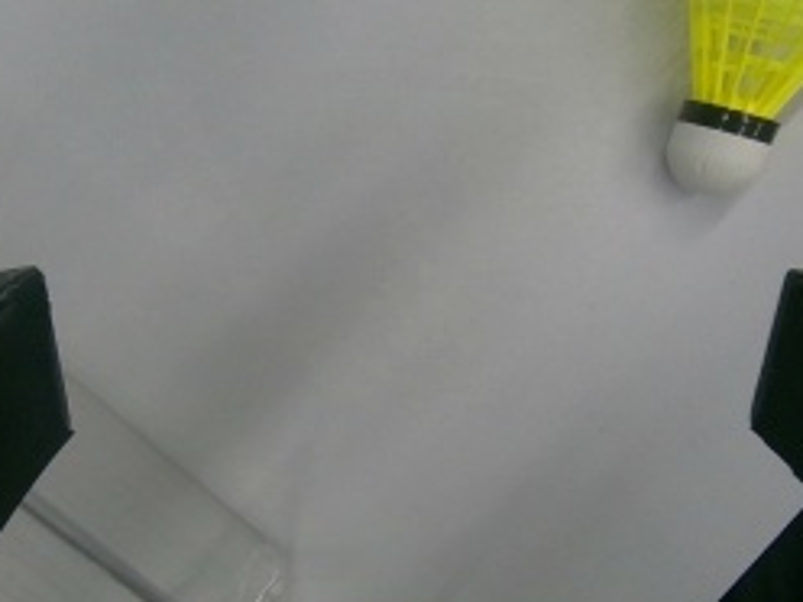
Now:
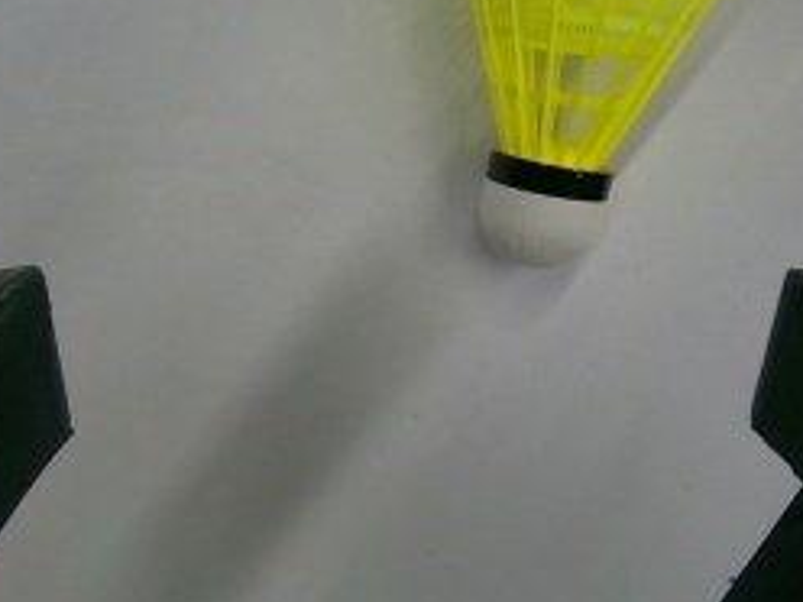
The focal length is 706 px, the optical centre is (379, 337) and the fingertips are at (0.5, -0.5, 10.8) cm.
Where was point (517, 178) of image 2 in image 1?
[706, 119]
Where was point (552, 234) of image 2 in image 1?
[730, 164]
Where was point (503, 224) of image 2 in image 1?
[689, 154]
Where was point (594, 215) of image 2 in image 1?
[763, 154]
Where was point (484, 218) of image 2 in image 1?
[670, 152]
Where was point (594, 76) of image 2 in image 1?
[780, 45]
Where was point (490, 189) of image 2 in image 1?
[680, 128]
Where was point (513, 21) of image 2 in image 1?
[728, 0]
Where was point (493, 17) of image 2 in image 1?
out of view
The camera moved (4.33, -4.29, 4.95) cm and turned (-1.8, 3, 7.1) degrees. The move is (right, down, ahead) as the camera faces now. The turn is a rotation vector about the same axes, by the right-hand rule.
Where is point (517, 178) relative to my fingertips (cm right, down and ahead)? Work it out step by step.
In image 1: (706, 119)
Lens distortion: small
With the camera's turn undone = (706, 119) rotated by (1.8, -3, -7.1) degrees = (635, 63)
Parallax in x = 635 - 517 = 118 px
Pixels from centre = 635 - 379 = 256 px
Depth = (focal length * move right - pixels from centre * move ahead) / parallax = (706 * 4.33 - 256 * 4.95) / 118 = (3056.98 - 1267.2) / 118 = 1789.78 / 118 = 15.2 cm
Right of the camera = (x - centre x) * depth / focal length = (517 - 379) * 15.2 / 706 = 3.0 cm
Down from the camera = (y - centre y) * depth / focal length = (178 - 337) * 15.2 / 706 = -3.4 cm
From the fingertips = (right, down, depth) - fingertips = (3.0, -3.4, 15.2) - (0.5, -0.5, 10.8) = (2.5, -2.9, 4.4) cm
Would closing now pinch that exact spot? no
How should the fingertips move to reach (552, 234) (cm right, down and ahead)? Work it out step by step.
In image 1: (730, 164)
Lens distortion: small
With the camera's turn undone = (730, 164) rotated by (1.8, -3, -7.1) degrees = (663, 105)
Parallax in y = 105 - 234 = -129 px
Pixels from centre = 105 - 337 = -232 px
Depth = (focal length * move down - pixels from centre * move ahead) / parallax = (706 * (-4.29) - (-232) * 4.95) / (-129) = (-3028.74 - (-1148.4)) / (-129) = -1880.34 / (-129) = 14.6 cm
Right of the camera = (x - centre x) * depth / focal length = (552 - 379) * 14.6 / 706 = 3.6 cm
Down from the camera = (y - centre y) * depth / focal length = (234 - 337) * 14.6 / 706 = -2.1 cm
From the fingertips = (right, down, depth) - fingertips = (3.6, -2.1, 14.6) - (0.5, -0.5, 10.8) = (3.1, -1.6, 3.8) cm
Would closing now pinch that exact spot? no
